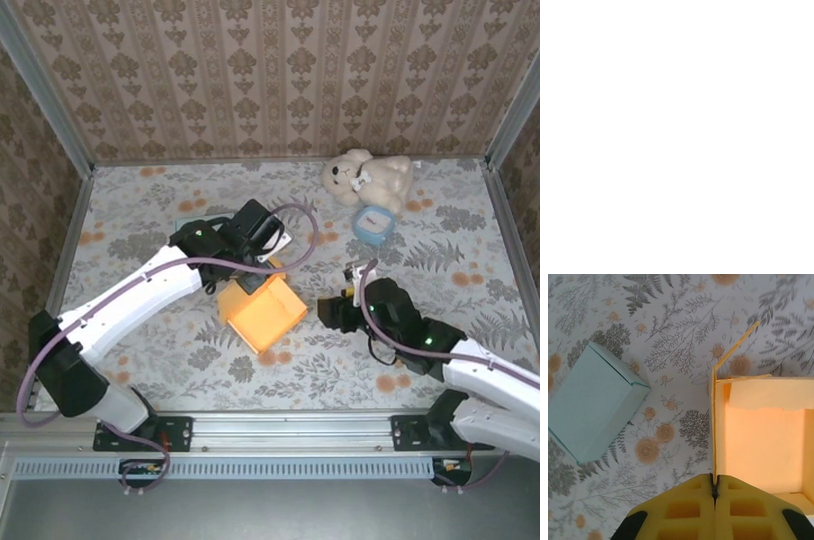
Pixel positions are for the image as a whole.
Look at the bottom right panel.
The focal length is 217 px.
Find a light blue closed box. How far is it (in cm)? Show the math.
Pixel: (593, 404)
Opposite edges: (562, 384), (621, 428)
Span in pixels = √((621 - 562)² + (428 - 384)²) = 74 px
Actual span ≈ 11.0 cm
Depth = focal length · actual span / span in pixels = 217 · 11.0 / 74 = 32.3 cm
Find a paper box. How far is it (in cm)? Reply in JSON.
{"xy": [769, 441], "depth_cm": 26.5}
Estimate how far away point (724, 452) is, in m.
0.257
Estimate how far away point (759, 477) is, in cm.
26.9
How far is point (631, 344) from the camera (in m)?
0.345
